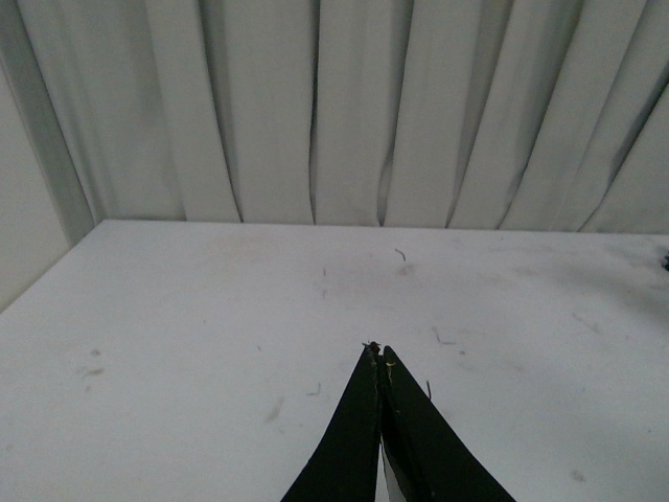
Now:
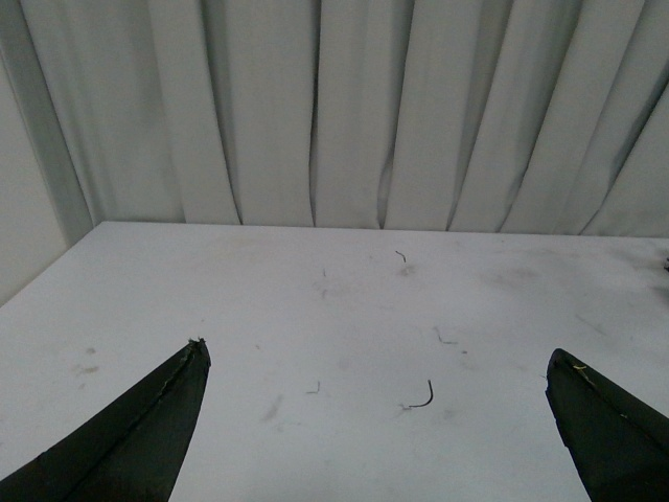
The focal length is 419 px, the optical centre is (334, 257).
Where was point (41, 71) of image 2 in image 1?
[39, 72]
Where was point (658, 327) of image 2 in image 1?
[653, 327]
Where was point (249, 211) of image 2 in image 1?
[249, 209]
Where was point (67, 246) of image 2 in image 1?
[69, 245]
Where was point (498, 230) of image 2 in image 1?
[497, 227]
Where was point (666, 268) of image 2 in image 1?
[664, 266]
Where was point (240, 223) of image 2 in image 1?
[241, 221]
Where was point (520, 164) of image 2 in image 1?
[519, 163]
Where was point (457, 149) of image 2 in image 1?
[456, 147]
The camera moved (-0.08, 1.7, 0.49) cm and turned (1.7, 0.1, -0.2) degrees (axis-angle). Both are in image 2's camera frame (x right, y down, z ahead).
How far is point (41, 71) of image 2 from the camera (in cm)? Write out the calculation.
Match in image 1: (39, 72)
Lens distortion: small
Without the rotation = (39, 72) rotated by (-1.7, -0.1, 0.2) degrees = (42, 85)
Disparity in y = 85 − 71 = 14 px
Pixels from centre = 85 − 257 = -172 px
Depth = (focal length × move down − pixels from centre × move ahead) / disparity = (419 × 1.7 − (-172) × 0.49) / 14 = (712.3 − (-84.28)) / 14 = 796.58 / 14 = 56.9 cm
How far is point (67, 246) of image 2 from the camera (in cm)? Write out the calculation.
Match in image 1: (69, 245)
Lens distortion: small
Without the rotation = (69, 245) rotated by (-1.7, -0.1, 0.2) degrees = (68, 257)
Disparity in y = 257 − 246 = 11 px
Pixels from centre = 257 − 257 = 0 px
Depth = (focal length × move down − pixels from centre × move ahead) / disparity = (419 × 1.7 − 0 × 0.49) / 11 = (712.3 − 0) / 11 = 712.3 / 11 = 64.8 cm
